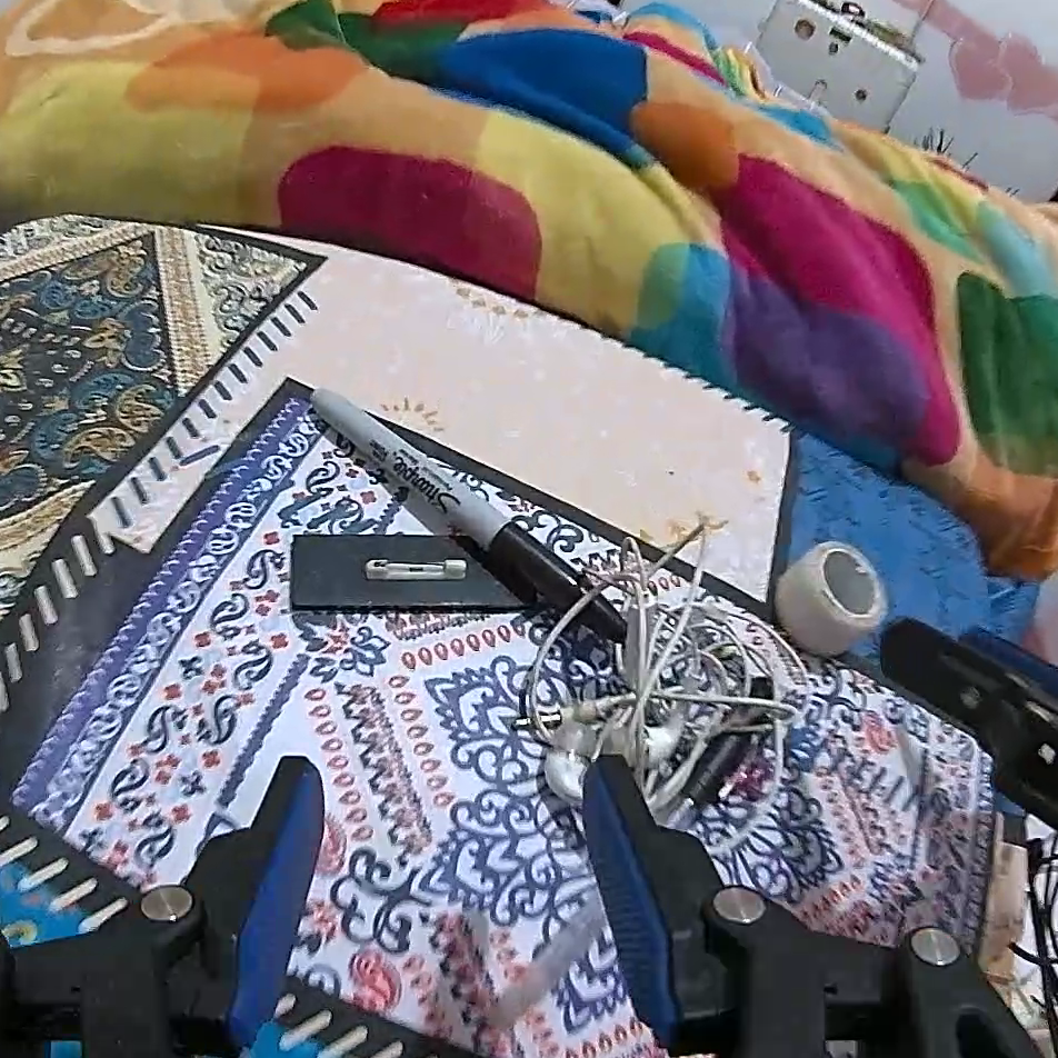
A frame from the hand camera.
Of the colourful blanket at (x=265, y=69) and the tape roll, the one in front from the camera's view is the tape roll.
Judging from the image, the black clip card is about 6 cm long.
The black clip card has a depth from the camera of 21 cm.
